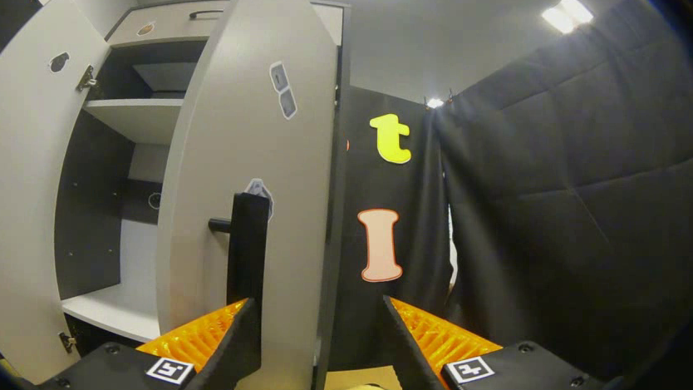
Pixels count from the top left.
I want the depth gap: how far behind the point at x=356, y=254 is the point at x=435, y=86? Tell me briefly. -> Depth difference is 41.1 centimetres.
I want the depth gap: how far behind the point at x=199, y=194 is the point at x=416, y=198? Tell me briefly. -> Depth difference is 89.6 centimetres.
I want the depth gap: how far behind the point at x=525, y=127 is the point at x=392, y=143? Tell me briefly. -> Depth difference is 37.1 centimetres.
Along the viewing direction, how far away is the point at x=120, y=165? Tell me briefly. -> Maybe 52.1 centimetres.
Estimate the true distance between the point at x=416, y=198 and the point at x=199, y=194. Tell me briefly. -> Close to 97.3 centimetres.
Estimate how far the point at x=525, y=127 lies from the point at x=120, y=165 in the physical scene. Tell me briefly. -> Best guess: 124.6 centimetres.
